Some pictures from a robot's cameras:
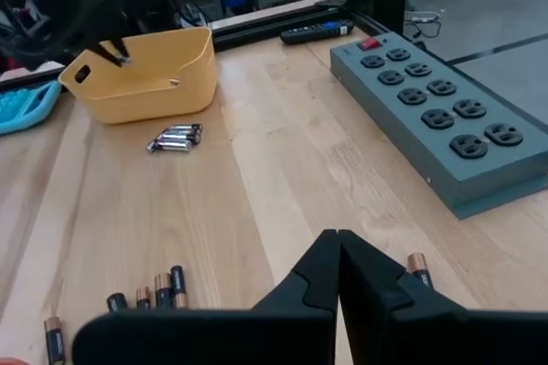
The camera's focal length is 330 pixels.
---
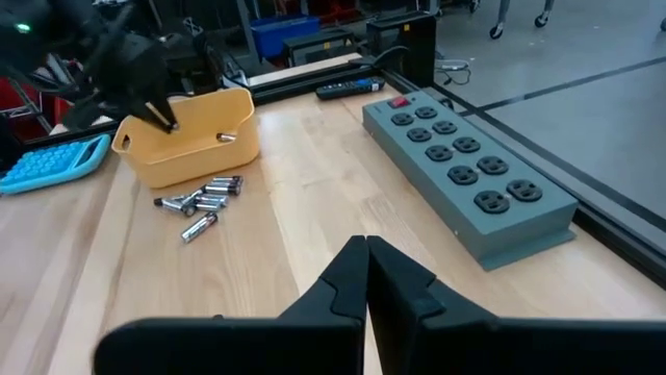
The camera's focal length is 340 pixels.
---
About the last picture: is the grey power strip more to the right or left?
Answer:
right
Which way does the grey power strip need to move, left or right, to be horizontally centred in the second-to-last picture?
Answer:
left
